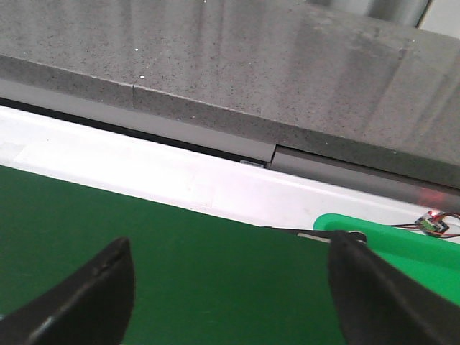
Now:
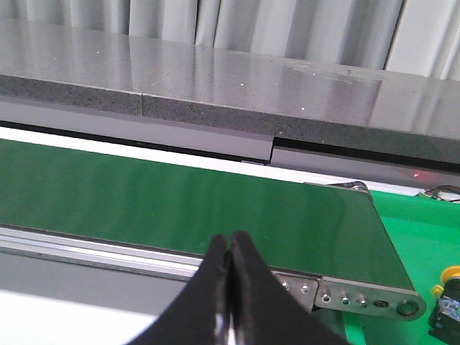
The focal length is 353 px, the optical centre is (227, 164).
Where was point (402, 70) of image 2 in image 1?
[438, 29]
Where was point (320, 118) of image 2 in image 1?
[331, 130]
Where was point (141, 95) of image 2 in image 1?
[132, 86]
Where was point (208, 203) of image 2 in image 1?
[191, 271]
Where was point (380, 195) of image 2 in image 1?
[380, 231]
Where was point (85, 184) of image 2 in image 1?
[61, 240]
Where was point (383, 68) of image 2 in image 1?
[417, 25]
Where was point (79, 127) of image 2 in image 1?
[65, 109]
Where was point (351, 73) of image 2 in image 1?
[378, 36]
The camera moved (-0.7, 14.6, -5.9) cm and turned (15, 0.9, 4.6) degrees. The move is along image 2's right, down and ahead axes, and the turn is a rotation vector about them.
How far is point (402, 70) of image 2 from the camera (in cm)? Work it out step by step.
Match in image 1: (438, 29)
Lens distortion: small
With the camera's turn undone = (438, 29) rotated by (-15, -0.9, -4.6) degrees = (410, 113)
Disparity in y = 113 - 70 = 43 px
Pixels from centre = 113 - 164 = -51 px
Depth = (focal length * move down - pixels from centre * move ahead) / disparity = (353 * 14.6 - (-51) * (-5.9)) / 43 = (5153.8 - 300.9) / 43 = 4852.9 / 43 = 112.9 cm
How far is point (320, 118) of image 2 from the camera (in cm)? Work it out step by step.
Match in image 1: (331, 130)
Lens distortion: small
With the camera's turn undone = (331, 130) rotated by (-15, -0.9, -4.6) degrees = (326, 215)
Disparity in y = 215 - 118 = 97 px
Pixels from centre = 215 - 164 = 51 px
Depth = (focal length * move down - pixels from centre * move ahead) / disparity = (353 * 14.6 - 51 * (-5.9)) / 97 = (5153.8 - (-300.9)) / 97 = 5454.7 / 97 = 56.2 cm
